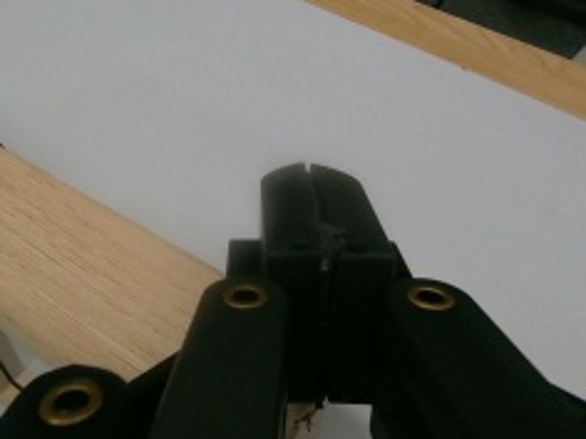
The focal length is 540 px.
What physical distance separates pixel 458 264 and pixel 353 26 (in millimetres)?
212

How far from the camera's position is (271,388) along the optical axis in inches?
2.22

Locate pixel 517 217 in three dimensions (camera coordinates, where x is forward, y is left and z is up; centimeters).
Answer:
(28.4, -11.4, 0.2)

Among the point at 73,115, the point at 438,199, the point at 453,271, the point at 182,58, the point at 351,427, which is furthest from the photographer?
the point at 182,58

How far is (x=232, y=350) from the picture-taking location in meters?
0.06

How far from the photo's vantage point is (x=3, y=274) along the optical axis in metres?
0.10

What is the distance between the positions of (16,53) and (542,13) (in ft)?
5.58

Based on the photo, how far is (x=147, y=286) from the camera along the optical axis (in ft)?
0.29

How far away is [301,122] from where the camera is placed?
320 mm

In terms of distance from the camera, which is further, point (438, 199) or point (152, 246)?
point (438, 199)

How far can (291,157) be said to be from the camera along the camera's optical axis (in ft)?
0.99

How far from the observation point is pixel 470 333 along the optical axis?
0.218ft

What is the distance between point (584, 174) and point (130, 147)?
0.25 m

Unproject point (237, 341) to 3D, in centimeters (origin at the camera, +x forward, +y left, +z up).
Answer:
(6.3, 0.7, -1.4)

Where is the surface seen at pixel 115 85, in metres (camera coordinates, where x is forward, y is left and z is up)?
(0.332, 0.113, 0.085)

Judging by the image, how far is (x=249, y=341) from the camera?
0.06 meters

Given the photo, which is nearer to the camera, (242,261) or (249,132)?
(242,261)

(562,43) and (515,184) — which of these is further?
(562,43)

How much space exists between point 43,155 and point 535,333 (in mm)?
260

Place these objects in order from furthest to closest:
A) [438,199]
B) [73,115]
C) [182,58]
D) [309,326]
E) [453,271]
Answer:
[182,58]
[73,115]
[438,199]
[453,271]
[309,326]

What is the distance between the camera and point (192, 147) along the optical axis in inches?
11.82

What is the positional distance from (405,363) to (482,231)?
0.22 meters
